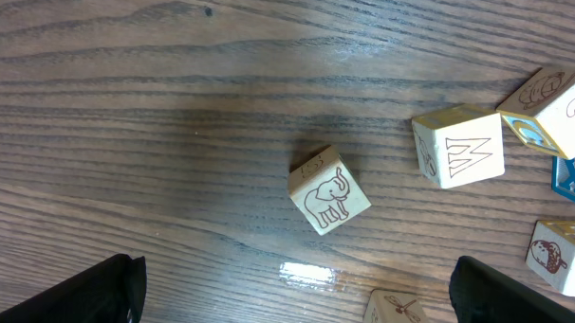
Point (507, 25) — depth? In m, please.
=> around 0.153 meters
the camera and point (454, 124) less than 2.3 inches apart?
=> no
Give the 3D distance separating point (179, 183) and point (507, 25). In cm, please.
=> around 19.3 centimeters
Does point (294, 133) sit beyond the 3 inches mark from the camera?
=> yes
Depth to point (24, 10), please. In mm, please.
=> around 155 millimeters
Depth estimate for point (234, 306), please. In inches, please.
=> around 8.2 inches
